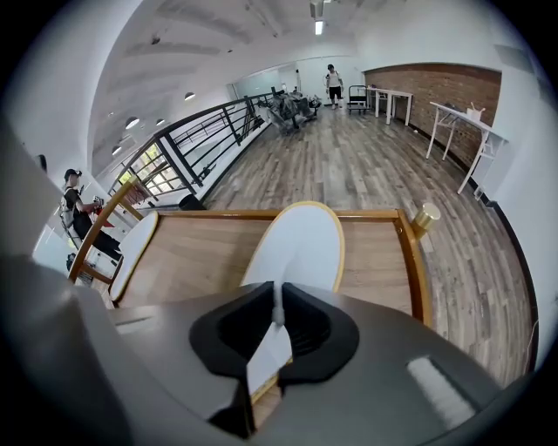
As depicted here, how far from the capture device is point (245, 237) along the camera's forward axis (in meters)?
0.196

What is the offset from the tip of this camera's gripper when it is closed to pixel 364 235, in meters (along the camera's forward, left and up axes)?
(0.046, -0.116, 0.030)

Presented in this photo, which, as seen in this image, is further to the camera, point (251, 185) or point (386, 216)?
point (251, 185)

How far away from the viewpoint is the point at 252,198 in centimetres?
138.3

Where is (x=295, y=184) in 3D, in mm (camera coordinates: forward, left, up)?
(1355, -165, 354)

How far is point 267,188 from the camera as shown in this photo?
1430 millimetres

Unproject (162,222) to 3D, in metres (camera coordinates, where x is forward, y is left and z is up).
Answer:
(0.284, 0.312, -0.013)

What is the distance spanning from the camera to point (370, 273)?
127mm

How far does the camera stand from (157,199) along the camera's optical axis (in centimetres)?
205.0

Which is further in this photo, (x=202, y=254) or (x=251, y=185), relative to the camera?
(x=251, y=185)

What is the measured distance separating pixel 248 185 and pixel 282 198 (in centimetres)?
55.9

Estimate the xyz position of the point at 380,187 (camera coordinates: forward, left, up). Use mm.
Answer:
(1032, -938, 280)

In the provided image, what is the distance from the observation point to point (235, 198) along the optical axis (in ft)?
4.826

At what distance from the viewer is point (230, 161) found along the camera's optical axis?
6.930 ft

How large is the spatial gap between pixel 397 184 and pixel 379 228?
136.4cm

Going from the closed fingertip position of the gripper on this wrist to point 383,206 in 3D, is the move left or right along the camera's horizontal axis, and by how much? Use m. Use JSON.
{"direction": "right", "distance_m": 0.843}

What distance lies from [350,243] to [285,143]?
2513 mm

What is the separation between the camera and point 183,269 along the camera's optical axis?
186 millimetres

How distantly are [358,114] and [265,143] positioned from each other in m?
2.937

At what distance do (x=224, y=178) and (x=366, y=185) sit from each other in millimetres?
1891

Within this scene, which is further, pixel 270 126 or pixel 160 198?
pixel 270 126

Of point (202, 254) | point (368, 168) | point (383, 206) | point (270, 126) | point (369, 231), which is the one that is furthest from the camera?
point (270, 126)

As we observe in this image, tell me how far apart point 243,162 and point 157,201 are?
6.191ft

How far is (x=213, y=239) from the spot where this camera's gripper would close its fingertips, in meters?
0.148

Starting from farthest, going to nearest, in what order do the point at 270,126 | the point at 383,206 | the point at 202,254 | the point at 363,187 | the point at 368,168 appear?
the point at 270,126
the point at 368,168
the point at 363,187
the point at 383,206
the point at 202,254

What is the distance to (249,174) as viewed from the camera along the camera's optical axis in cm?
175.8
